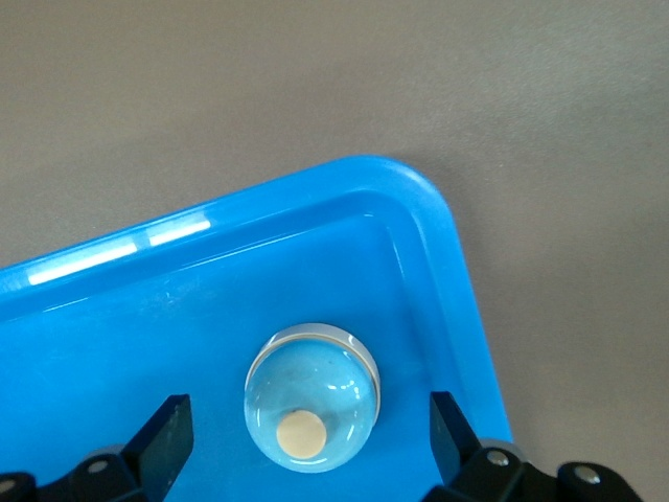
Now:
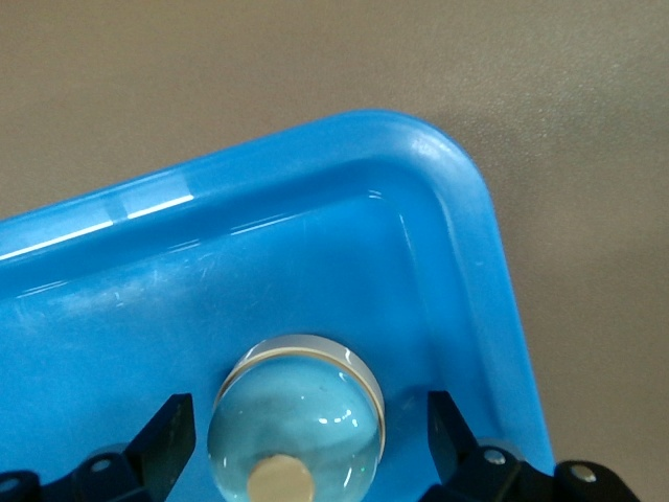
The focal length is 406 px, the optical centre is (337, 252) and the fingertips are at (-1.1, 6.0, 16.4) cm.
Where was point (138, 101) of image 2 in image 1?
[182, 142]
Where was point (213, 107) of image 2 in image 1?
[241, 146]
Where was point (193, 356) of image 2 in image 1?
[227, 341]
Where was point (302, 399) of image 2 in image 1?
[316, 371]
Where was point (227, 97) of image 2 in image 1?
[252, 139]
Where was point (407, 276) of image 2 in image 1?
[394, 277]
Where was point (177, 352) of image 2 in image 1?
[214, 338]
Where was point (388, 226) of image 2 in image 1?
[379, 238]
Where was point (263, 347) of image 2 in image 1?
[284, 333]
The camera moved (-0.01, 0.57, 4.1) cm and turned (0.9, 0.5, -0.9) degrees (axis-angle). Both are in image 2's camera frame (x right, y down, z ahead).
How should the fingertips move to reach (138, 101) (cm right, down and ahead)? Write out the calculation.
In image 1: (182, 142)
Lens distortion: small
Corrected for the turn = (182, 142) rotated by (-0.9, -0.5, 0.9) degrees = (180, 146)
Shift in y = 146 - 101 = 45 px
Pixels from centre = 146 - 252 = -106 px
Depth = (focal length × move down - pixels from centre × move ahead) / shift = (406 × 0.57 - (-106) × 4.1) / 45 = (231.42 - (-434.6)) / 45 = 666.02 / 45 = 14.8 cm
Right of the camera = (x - centre x) × depth / focal length = (138 - 337) × 14.8 / 406 = -7.3 cm
Down from the camera = (y - centre y) × depth / focal length = (101 - 252) × 14.8 / 406 = -5.5 cm
From the fingertips = (right, down, depth) - fingertips = (-7.3, -5.5, 14.8) - (-1.1, 6.0, 16.4) = (-6.2, -11.5, -1.6) cm
Between the fingers? no
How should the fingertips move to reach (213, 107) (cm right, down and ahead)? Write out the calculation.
In image 1: (241, 146)
Lens distortion: small
Corrected for the turn = (241, 146) rotated by (-0.9, -0.5, 0.9) degrees = (239, 151)
Shift in y = 151 - 107 = 44 px
Pixels from centre = 151 - 252 = -101 px
Depth = (focal length × move down - pixels from centre × move ahead) / shift = (406 × 0.57 - (-101) × 4.1) / 44 = (231.42 - (-414.1)) / 44 = 645.52 / 44 = 14.7 cm
Right of the camera = (x - centre x) × depth / focal length = (213 - 337) × 14.7 / 406 = -4.5 cm
Down from the camera = (y - centre y) × depth / focal length = (107 - 252) × 14.7 / 406 = -5.2 cm
From the fingertips = (right, down, depth) - fingertips = (-4.5, -5.2, 14.7) - (-1.1, 6.0, 16.4) = (-3.4, -11.2, -1.7) cm
Between the fingers? no
